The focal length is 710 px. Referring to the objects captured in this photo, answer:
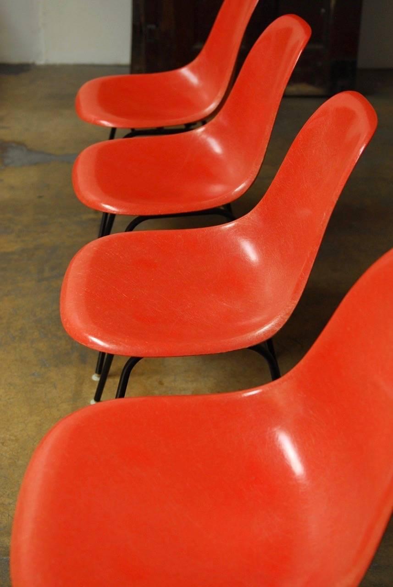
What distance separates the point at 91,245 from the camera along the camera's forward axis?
5.47 ft

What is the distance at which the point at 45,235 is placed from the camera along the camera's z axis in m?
2.96

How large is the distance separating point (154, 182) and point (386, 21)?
3.63m

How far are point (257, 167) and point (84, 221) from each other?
1321 millimetres

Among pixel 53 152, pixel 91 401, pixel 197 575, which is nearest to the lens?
pixel 197 575

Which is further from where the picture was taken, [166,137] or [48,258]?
[48,258]

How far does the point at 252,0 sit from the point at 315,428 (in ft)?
6.04

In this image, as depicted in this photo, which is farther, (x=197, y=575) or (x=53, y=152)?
(x=53, y=152)

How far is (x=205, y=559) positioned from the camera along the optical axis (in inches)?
38.3

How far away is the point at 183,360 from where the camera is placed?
2215 millimetres

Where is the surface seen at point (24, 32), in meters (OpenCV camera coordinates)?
(-1.25, -1.89, 5.17)

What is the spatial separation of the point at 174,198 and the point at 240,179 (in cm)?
20

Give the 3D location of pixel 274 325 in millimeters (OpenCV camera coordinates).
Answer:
(149, 61, 1359)

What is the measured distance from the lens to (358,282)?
3.26ft

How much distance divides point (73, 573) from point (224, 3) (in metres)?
2.42

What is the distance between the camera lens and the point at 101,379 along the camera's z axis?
6.06ft

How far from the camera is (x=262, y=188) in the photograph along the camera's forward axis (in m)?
3.40

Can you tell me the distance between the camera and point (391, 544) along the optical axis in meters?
1.60

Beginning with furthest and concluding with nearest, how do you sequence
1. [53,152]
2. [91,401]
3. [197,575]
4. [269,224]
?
[53,152], [91,401], [269,224], [197,575]

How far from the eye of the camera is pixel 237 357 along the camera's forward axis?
2.24 meters

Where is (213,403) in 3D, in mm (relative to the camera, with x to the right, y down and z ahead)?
(28, 178, 1160)

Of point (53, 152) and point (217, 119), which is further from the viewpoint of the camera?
point (53, 152)

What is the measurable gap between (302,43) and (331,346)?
1016mm
